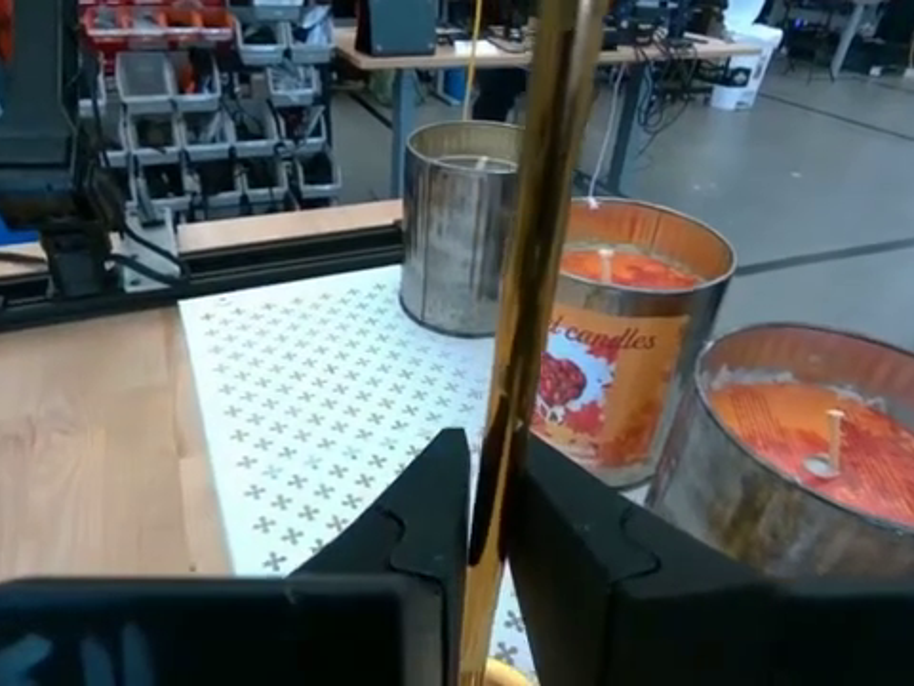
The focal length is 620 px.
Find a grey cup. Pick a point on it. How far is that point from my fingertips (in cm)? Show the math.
Where the fingertips would meet: pixel (482, 451), depth ~ 10.9 cm
Grey cup: pixel (469, 225), depth ~ 28.1 cm
Ahead = object depth - fingertip depth = 28.1 - 10.9 = 17.2 cm
Right of the fingertips ~ 1.1 cm
Down from the fingertips ~ -7.3 cm
Total distance = sqrt(ahead**2 + right**2 + down**2) = sqrt(17.2**2 + 1.1**2 + (-7.3)**2) = 18.7 cm
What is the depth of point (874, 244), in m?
2.688
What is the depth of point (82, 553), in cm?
35.8
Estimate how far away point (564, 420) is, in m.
0.218
